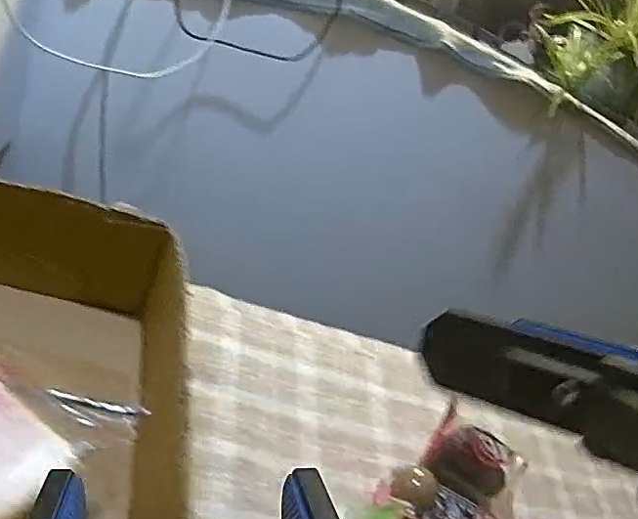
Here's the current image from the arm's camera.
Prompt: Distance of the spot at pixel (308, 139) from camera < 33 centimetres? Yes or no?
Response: no

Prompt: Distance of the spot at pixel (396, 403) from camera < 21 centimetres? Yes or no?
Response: no

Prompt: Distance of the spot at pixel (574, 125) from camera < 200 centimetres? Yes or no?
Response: yes

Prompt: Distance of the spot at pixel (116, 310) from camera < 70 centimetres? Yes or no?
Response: yes

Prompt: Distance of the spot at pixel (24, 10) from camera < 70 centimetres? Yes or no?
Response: yes

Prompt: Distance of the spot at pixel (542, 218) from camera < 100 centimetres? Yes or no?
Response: yes

